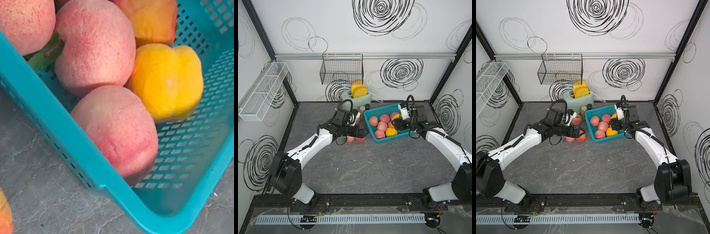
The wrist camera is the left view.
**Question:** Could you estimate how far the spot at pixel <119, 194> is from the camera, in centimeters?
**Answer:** Depth: 19.0 cm.

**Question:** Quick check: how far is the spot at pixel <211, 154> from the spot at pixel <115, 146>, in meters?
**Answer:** ~0.076 m

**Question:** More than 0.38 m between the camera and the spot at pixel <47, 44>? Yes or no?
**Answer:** No

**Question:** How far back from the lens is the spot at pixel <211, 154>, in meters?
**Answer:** It's roughly 0.250 m from the lens.

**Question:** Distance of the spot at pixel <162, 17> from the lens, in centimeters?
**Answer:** Depth: 31.6 cm.

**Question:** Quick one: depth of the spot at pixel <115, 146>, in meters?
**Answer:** Maybe 0.236 m.

